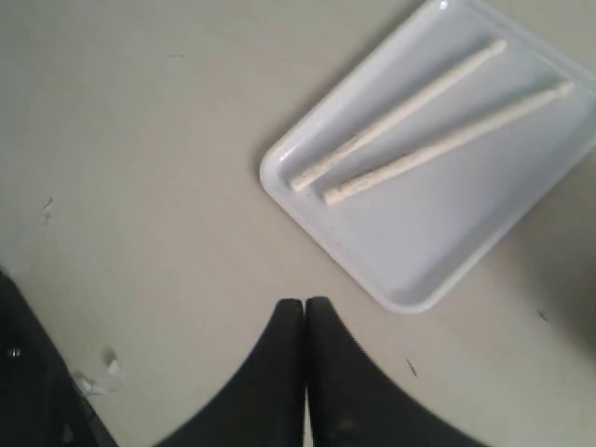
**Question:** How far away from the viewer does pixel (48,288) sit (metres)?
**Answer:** About 0.437 metres.

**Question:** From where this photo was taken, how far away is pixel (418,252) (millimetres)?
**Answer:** About 377 millimetres.

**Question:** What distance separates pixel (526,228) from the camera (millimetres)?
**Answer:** About 368 millimetres.

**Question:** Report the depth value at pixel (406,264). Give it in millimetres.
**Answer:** About 376 millimetres.

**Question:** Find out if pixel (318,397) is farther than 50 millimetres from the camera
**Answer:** Yes.

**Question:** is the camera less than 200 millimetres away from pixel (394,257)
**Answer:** No.

